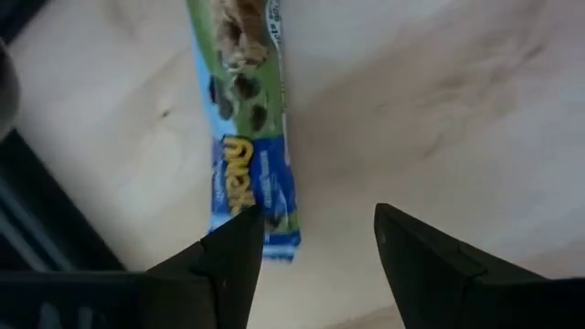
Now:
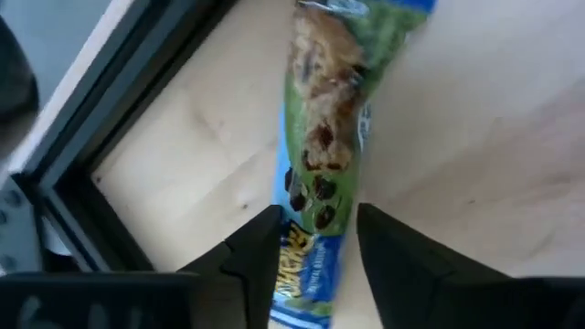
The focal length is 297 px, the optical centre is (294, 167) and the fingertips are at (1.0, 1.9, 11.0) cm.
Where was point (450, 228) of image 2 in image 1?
[362, 132]
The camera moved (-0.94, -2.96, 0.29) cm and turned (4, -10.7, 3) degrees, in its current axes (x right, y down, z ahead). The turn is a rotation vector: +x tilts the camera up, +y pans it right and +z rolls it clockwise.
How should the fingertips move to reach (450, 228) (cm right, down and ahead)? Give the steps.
In image 1: (362, 132)
Lens distortion: small
Corrected for the turn = (362, 132) rotated by (-4, 10.7, -3) degrees = (422, 146)
Disparity in y = 146 - 228 = -82 px
Pixels from centre = 146 - 167 = -21 px
Depth = (focal length * move down - pixels from centre * move ahead) / disparity = (297 * (-2.96) - (-21) * 0.29) / (-82) = (-879.12 - (-6.09)) / (-82) = -873.03 / (-82) = 10.6 cm
Right of the camera = (x - centre x) * depth / focal length = (450 - 294) * 10.6 / 297 = 5.6 cm
Down from the camera = (y - centre y) * depth / focal length = (228 - 167) * 10.6 / 297 = 2.2 cm
Offset = (right, down, depth) - fingertips = (5.6, 2.2, 10.6) - (1.0, 1.9, 11.0) = (4.6, 0.3, -0.4) cm
Is that point where the fingertips would close? maybe
